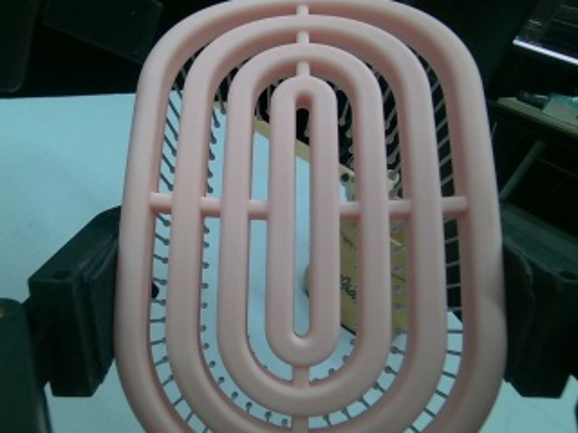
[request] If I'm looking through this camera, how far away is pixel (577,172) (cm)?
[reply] Roughly 145.2 cm.
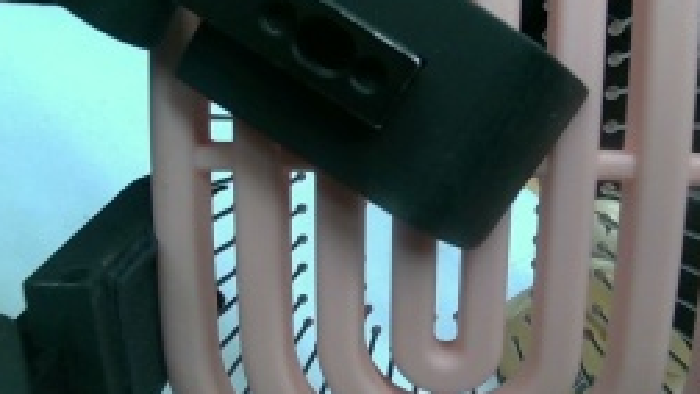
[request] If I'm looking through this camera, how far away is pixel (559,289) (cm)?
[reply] Roughly 6.6 cm.
